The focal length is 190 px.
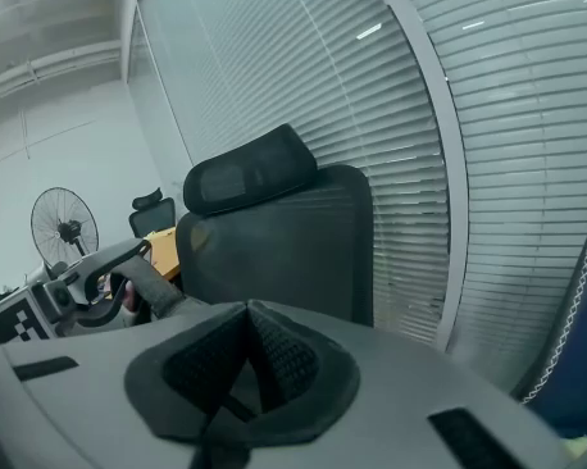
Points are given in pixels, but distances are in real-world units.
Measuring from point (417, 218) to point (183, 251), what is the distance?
59.5 cm

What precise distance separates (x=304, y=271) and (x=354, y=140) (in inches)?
11.85

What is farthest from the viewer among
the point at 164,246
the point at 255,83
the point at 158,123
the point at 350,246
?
the point at 158,123

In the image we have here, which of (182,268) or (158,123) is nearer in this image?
(182,268)

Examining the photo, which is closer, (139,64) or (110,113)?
(139,64)

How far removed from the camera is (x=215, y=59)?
46.7 cm

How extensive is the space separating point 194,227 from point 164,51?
3.248 feet

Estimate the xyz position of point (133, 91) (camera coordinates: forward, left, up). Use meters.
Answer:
(1.118, 1.470, 1.332)

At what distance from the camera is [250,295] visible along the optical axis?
1.446 feet

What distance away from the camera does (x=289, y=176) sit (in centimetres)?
41.1

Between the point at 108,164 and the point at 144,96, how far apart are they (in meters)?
0.86

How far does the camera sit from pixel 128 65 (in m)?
0.95

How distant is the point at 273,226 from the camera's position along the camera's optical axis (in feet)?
1.45

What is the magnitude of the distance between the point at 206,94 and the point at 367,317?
87.8 cm

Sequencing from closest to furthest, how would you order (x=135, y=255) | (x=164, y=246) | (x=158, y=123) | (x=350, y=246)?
(x=135, y=255), (x=350, y=246), (x=164, y=246), (x=158, y=123)

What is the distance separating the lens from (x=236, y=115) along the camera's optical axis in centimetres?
56.2

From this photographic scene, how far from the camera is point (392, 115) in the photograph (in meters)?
0.32

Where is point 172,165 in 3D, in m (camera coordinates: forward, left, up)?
(1.178, 0.883, 0.492)

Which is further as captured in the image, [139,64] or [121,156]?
[121,156]

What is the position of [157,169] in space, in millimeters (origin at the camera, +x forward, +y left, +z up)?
(1574, 1376, 634)

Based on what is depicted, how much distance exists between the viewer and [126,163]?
4.645ft

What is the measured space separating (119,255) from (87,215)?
6.368 feet

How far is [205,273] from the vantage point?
0.48m
